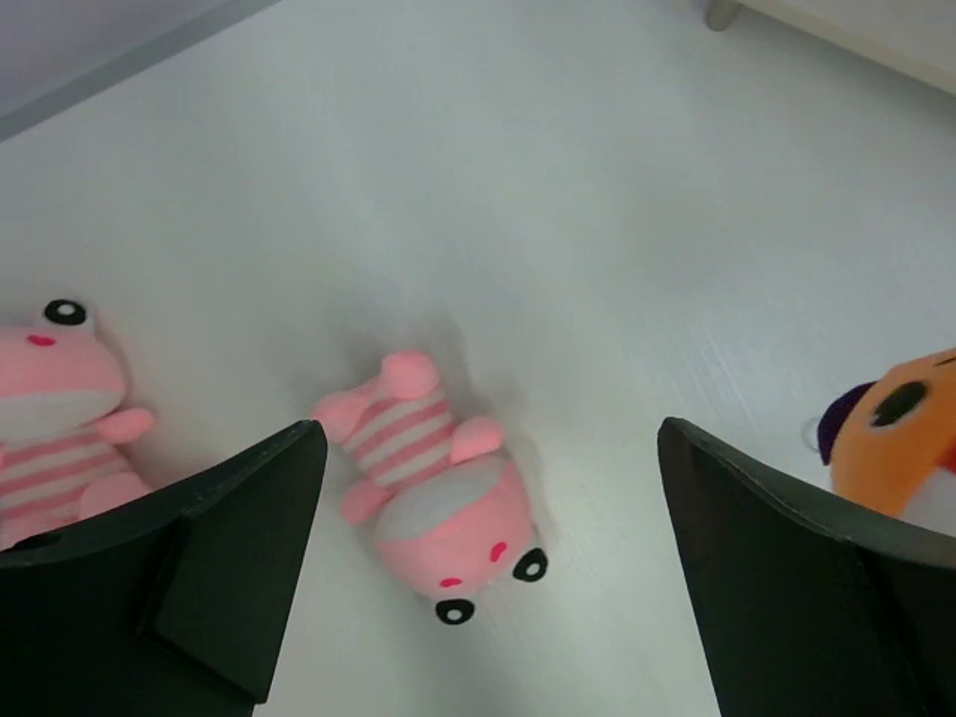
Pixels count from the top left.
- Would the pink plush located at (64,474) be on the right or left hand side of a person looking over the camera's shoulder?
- left
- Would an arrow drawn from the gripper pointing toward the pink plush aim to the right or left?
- left
